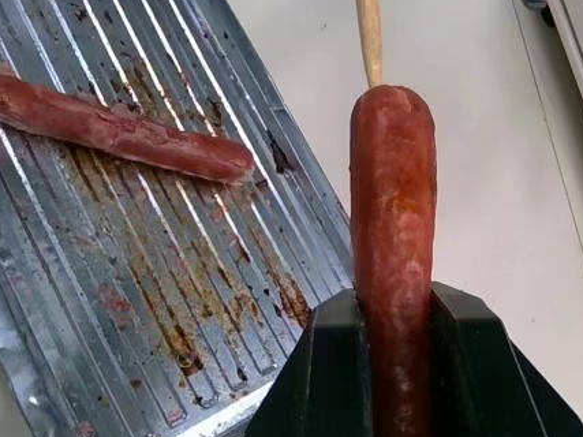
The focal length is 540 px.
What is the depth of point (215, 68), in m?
0.240
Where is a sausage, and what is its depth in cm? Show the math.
Position in the image: (30, 107)
Opposite edges: (109, 153), (121, 116)
Size in pixels = sqrt((121 - 109)**2 + (153 - 116)**2) = 39 px
True size ~ 1.4 cm
Depth = focal length * true size / size in pixels = 540 * 1.4 / 39 = 19.4 cm
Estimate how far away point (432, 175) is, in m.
0.094
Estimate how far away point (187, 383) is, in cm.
19.2
